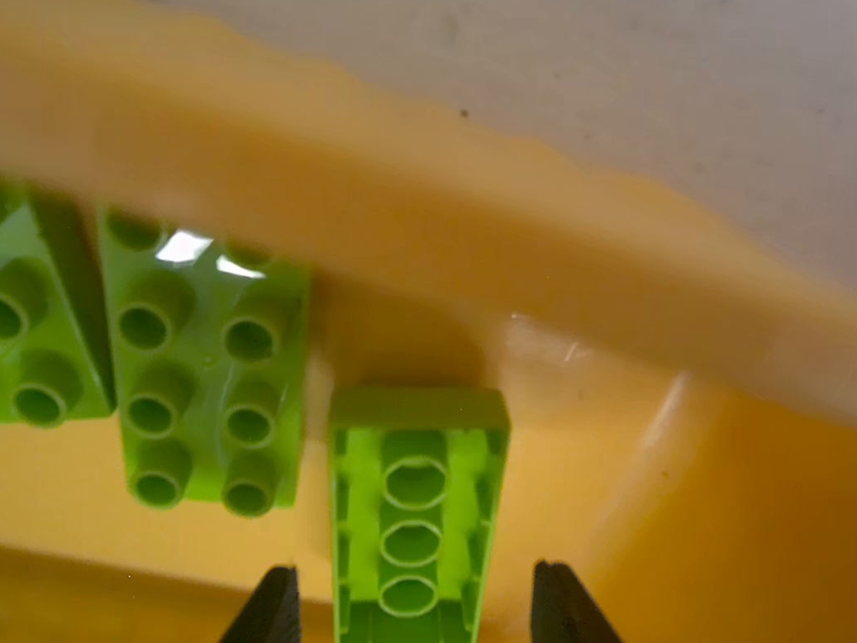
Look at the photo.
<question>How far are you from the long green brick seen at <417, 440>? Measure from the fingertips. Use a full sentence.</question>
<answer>The long green brick seen at <417, 440> lies roughly 25 mm from the fingertips.</answer>
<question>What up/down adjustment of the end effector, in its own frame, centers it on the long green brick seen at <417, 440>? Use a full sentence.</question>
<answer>In the gripper frame, the vertical correction needed to align with the long green brick seen at <417, 440> is 21 mm up.</answer>
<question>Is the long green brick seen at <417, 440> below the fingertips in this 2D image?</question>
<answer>No.</answer>
